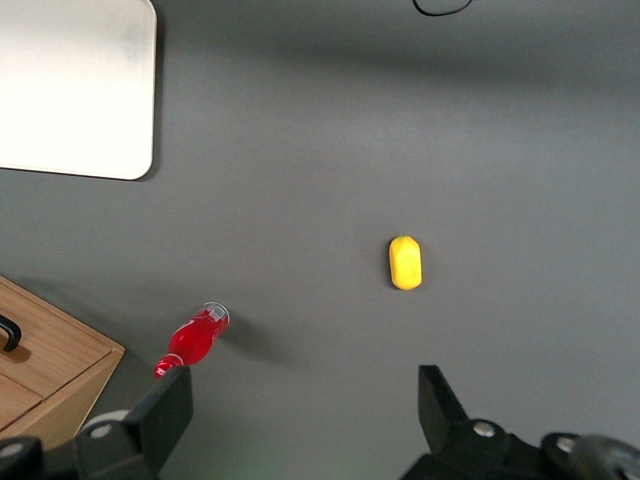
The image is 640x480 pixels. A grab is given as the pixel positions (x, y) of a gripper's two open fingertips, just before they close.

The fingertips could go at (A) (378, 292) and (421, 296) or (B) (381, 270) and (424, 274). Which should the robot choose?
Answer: B

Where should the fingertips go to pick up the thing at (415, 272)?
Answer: [[382, 263], [423, 259]]

